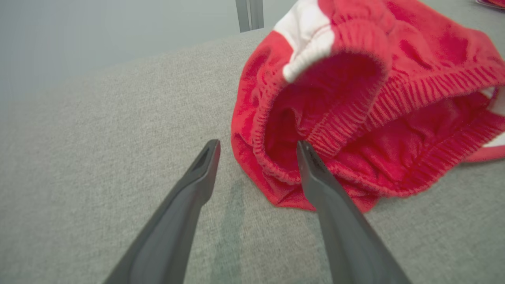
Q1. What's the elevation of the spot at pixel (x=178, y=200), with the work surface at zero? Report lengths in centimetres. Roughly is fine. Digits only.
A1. 6

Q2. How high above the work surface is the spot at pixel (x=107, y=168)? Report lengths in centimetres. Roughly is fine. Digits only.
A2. 0

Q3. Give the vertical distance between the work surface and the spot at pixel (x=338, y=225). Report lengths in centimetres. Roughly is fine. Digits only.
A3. 5

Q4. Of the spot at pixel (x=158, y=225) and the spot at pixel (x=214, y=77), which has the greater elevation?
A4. spot at pixel (x=158, y=225)

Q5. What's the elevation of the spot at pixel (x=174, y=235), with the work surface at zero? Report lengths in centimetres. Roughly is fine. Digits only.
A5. 6

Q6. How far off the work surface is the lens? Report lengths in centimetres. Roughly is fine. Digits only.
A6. 13

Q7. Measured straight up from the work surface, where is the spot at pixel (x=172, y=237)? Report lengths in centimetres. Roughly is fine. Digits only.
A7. 6

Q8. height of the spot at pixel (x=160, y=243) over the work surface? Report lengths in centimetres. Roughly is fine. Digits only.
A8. 6

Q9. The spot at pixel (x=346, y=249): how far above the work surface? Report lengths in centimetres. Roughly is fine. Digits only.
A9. 6

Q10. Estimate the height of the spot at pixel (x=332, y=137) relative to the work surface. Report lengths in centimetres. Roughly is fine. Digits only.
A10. 4

